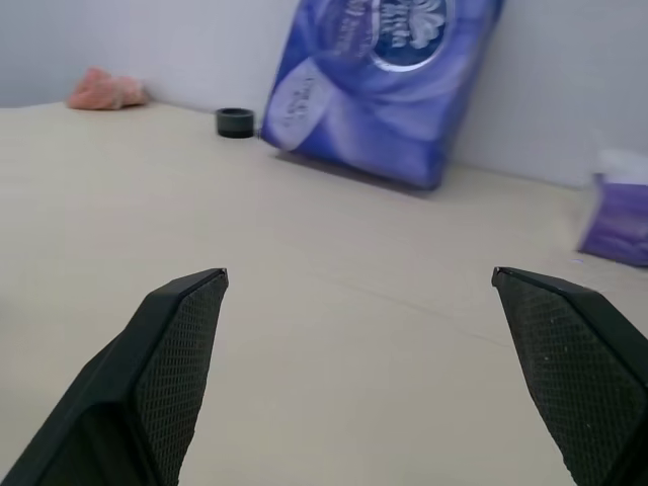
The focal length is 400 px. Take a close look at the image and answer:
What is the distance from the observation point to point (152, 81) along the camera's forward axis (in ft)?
2.532

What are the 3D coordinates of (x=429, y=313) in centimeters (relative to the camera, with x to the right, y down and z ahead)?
(7.6, 4.9, 27.7)

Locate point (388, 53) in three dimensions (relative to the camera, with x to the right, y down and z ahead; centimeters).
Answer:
(7.9, -22.5, 46.8)

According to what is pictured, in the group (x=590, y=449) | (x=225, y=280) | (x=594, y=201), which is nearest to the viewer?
(x=590, y=449)

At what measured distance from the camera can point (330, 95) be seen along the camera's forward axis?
0.492m

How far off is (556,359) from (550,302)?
0.011 metres

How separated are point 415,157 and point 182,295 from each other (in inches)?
16.19

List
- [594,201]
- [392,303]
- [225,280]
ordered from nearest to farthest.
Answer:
[225,280], [392,303], [594,201]

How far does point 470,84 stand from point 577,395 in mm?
468

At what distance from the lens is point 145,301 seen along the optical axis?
76mm

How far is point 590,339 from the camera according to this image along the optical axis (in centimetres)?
6.7

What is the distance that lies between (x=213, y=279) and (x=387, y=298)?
0.212 meters

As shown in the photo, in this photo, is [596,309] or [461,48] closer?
[596,309]

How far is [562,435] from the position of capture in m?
0.075

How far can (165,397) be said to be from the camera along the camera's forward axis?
66 millimetres

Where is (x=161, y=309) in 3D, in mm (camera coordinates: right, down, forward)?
(-29, 12, 73)

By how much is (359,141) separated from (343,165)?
0.036m

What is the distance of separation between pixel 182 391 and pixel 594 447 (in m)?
0.072

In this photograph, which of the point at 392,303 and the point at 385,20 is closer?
the point at 392,303

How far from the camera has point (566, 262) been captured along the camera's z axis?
1.210 ft

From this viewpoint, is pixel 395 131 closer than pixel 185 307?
No

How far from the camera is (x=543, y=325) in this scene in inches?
3.22

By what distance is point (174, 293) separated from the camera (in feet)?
0.258
